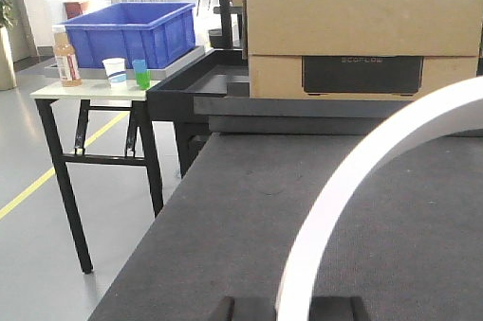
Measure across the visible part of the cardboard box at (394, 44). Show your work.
True size ≈ 45.2 cm
Edge pixels: (249, 44), (481, 44)
Apparent size = 481 - 249 = 232 px
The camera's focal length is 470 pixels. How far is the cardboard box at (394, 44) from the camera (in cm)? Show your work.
Depth = focal length × true size / apparent size = 470 × 45.2 / 232 = 91.6 cm
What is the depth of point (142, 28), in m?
1.497
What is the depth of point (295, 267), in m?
0.100
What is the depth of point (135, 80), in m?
1.558
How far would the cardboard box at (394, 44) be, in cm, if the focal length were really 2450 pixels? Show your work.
Depth = focal length × true size / apparent size = 2450 × 45.2 / 232 = 477.3 cm
